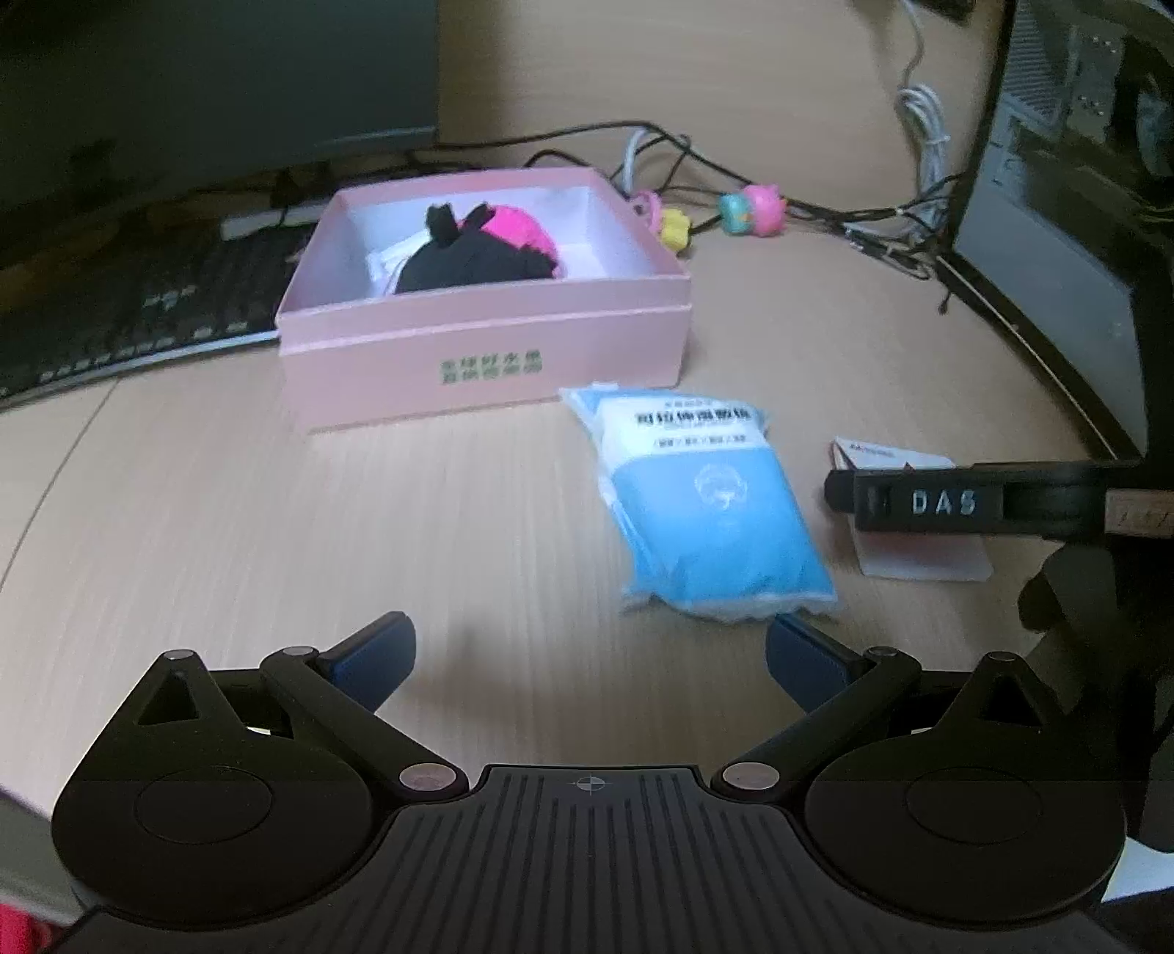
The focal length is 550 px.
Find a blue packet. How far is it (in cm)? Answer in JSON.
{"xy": [712, 507], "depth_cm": 18.7}
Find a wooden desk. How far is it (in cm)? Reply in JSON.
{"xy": [441, 514], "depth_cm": 23.0}
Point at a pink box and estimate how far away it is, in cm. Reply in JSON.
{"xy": [485, 353], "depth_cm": 24.9}
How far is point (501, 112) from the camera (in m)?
0.427
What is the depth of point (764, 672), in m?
0.190
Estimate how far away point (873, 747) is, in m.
0.062
